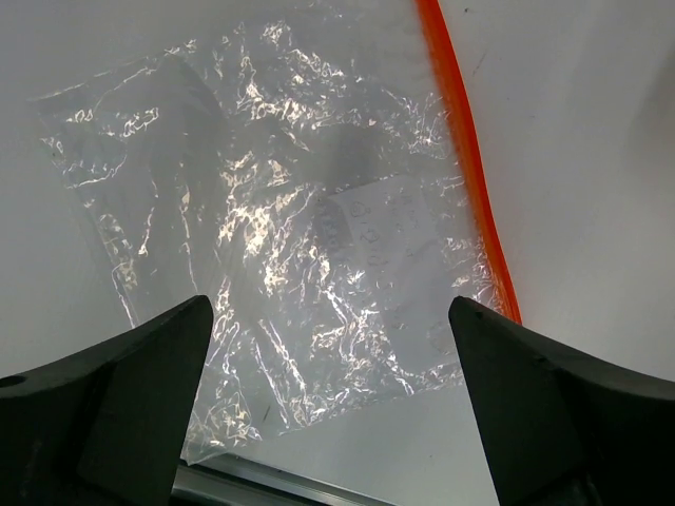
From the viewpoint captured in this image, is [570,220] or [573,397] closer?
[573,397]

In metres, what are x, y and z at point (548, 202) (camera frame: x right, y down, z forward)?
(0.137, -0.035, 0.267)

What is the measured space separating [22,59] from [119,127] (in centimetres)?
6.9

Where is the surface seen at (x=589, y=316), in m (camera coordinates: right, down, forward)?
(0.173, 0.042, 0.282)

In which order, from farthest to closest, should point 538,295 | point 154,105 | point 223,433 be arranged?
1. point 223,433
2. point 538,295
3. point 154,105

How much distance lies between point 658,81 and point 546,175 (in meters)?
0.085

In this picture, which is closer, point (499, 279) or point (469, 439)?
point (499, 279)

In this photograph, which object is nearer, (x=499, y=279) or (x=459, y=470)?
(x=499, y=279)

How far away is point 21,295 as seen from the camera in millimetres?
282

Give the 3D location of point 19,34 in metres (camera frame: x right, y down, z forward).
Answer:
(-0.196, -0.137, 0.250)

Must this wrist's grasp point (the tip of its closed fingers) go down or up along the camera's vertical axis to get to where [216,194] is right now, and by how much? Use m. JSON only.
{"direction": "up", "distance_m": 0.060}

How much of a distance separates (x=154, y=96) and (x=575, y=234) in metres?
0.287

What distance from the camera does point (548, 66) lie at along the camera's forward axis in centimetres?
25.0

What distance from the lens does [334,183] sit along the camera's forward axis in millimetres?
266

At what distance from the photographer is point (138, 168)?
0.265 meters

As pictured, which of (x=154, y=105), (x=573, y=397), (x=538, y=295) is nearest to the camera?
(x=573, y=397)

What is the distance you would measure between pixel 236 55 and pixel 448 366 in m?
0.249

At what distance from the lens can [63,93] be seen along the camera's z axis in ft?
0.842

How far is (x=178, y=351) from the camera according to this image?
0.388ft

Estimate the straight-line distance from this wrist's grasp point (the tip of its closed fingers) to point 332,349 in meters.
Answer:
0.147

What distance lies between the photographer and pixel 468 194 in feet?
0.874

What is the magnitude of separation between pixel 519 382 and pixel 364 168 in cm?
19.0

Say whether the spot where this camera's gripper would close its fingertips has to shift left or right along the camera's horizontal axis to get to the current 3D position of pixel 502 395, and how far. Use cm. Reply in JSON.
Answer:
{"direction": "right", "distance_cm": 4.5}

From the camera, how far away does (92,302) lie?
0.928 ft

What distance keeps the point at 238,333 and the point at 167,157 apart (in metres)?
0.127

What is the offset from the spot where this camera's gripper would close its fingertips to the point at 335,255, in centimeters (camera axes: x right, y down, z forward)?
(0.0, -2.0, 12.6)

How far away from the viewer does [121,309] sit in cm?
28.4
